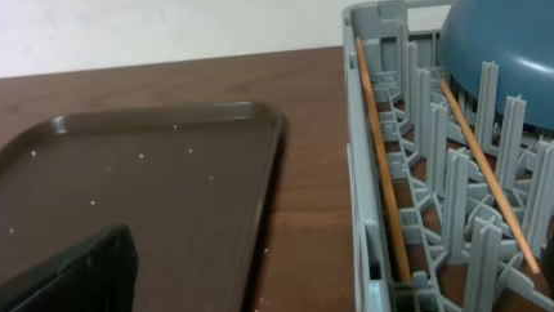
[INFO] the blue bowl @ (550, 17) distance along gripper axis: 0.28 meters
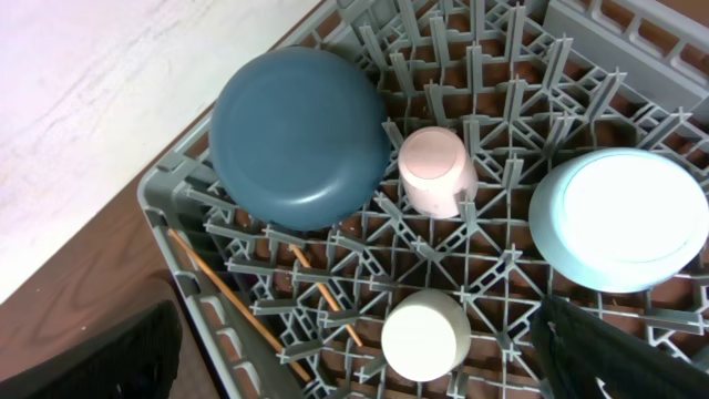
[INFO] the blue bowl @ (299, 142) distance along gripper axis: 0.27 meters
